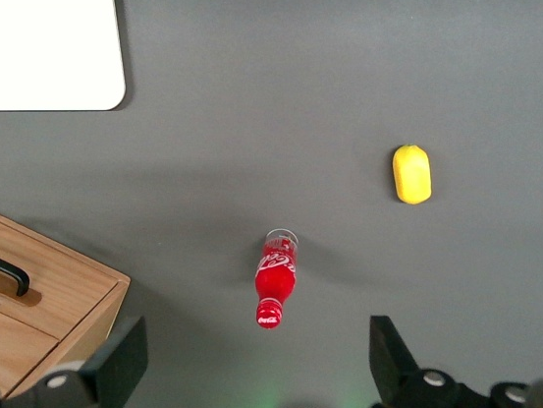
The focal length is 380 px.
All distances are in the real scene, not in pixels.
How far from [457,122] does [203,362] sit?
0.568 metres

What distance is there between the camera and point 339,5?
0.469 meters

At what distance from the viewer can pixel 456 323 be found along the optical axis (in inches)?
23.84

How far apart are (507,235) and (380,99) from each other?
27.8 cm

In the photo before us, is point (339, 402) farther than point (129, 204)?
Yes

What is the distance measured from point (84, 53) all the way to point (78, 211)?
0.795ft

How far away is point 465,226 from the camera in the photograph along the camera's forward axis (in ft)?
1.806

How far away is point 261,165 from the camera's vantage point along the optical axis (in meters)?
0.549

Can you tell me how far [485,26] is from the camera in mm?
461

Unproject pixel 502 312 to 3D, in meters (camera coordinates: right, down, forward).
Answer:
(0.364, 0.171, 0.591)

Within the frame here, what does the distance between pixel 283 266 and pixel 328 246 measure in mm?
127

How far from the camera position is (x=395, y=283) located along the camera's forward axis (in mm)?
592

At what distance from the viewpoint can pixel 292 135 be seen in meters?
0.530

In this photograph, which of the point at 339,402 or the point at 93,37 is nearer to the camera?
the point at 93,37

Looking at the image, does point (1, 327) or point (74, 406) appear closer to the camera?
point (74, 406)

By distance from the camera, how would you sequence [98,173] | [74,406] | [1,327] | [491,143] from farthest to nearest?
[98,173] > [491,143] > [1,327] > [74,406]

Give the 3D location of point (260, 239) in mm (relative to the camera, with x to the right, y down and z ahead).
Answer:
(-17, 54, 589)

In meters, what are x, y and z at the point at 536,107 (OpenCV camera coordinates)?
(0.351, -0.127, 0.486)

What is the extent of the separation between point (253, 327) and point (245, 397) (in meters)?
0.154

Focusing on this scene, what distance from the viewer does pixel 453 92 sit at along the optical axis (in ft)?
1.610

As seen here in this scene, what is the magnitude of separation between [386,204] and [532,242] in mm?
225

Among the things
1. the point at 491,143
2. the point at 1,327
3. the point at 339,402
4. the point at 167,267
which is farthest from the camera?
the point at 339,402

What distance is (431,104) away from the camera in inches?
19.61
